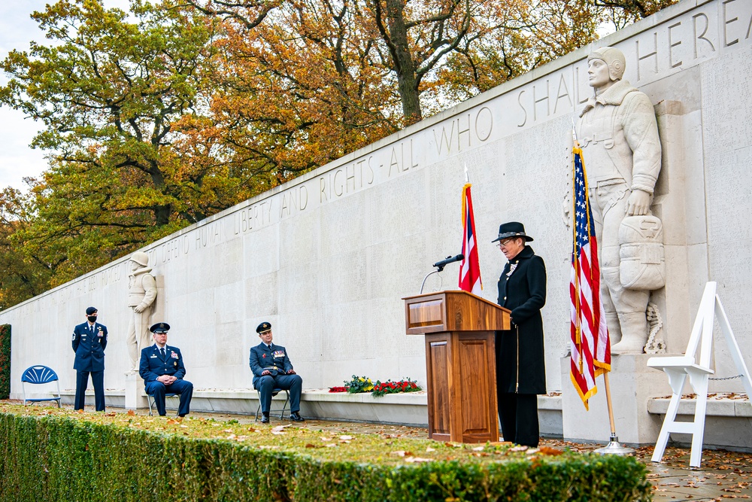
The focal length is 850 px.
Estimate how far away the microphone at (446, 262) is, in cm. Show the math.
Edge pixels: (436, 267), (463, 254)
Actual size across the line of sight ≈ 27.1 cm
Apparent size = √((463 − 436)² + (267 − 254)²) = 30 px
Distance from the camera = focal length × actual size ÷ apparent size = 850 × 27.1 ÷ 30 = 767.8 cm
